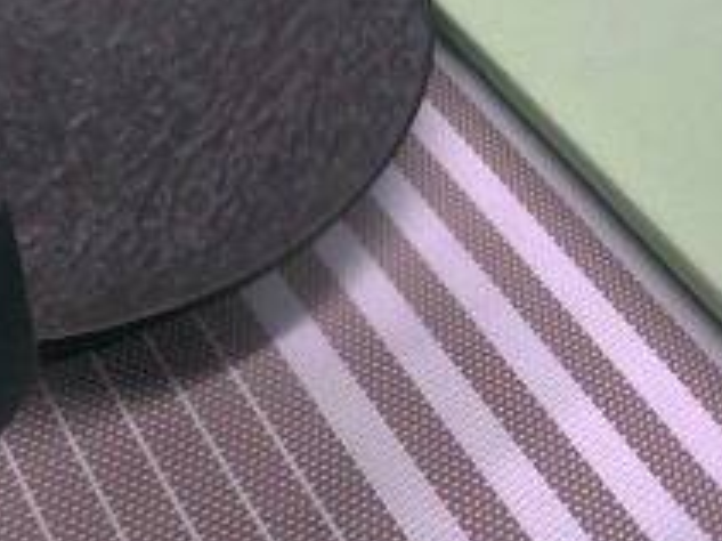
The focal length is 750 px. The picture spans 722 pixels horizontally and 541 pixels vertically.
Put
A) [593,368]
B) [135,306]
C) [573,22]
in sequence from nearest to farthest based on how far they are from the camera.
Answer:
[135,306] → [593,368] → [573,22]

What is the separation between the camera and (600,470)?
171 mm

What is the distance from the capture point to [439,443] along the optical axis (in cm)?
17.1

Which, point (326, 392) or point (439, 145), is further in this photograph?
point (439, 145)

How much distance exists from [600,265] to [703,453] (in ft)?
0.177

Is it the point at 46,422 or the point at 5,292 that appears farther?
the point at 46,422

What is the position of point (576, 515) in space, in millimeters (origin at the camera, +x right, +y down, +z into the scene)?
(49, 55, 166)

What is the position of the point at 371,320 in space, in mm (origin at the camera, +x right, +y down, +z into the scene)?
(2, 12, 185)

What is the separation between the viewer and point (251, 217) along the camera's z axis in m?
0.175

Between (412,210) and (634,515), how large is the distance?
3.69 inches

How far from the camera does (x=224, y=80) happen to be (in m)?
0.204

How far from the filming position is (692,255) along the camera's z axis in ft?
0.642

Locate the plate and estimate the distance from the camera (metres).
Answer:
(1, 73), 0.203 metres

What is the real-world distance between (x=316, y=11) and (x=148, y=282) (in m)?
0.098

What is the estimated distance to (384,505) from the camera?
0.163 metres

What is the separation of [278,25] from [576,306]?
114mm

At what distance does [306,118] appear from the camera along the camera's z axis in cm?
19.3

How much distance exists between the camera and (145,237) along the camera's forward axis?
17.4 centimetres
